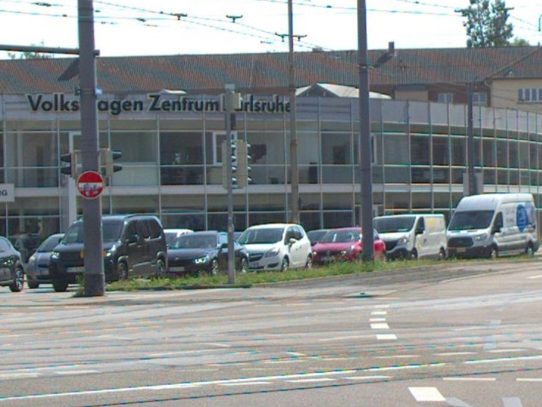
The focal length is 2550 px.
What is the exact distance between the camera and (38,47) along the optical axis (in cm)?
5615

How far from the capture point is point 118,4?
183 feet

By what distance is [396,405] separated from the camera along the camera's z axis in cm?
2110

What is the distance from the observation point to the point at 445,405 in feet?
69.3

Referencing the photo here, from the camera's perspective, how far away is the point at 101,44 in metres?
55.8

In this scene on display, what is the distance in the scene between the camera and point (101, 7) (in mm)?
55707

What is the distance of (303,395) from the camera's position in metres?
22.4

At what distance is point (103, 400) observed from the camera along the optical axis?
71.5ft

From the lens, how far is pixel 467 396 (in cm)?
2194
